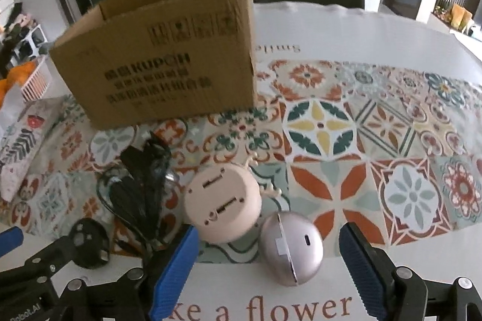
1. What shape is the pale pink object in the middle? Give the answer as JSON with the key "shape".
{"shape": "round"}
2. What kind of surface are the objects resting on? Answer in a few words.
A table with a patterned tile-style covering
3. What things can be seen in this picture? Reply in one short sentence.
There is a cardboard box, a bundle of black cable, a round pale pink object, a shiny rounded gadget and parts of a robot gripper.
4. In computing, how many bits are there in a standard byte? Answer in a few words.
Eight bits
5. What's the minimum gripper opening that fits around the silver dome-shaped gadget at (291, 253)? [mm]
49 mm
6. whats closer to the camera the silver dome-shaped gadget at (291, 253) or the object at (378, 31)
the silver dome-shaped gadget
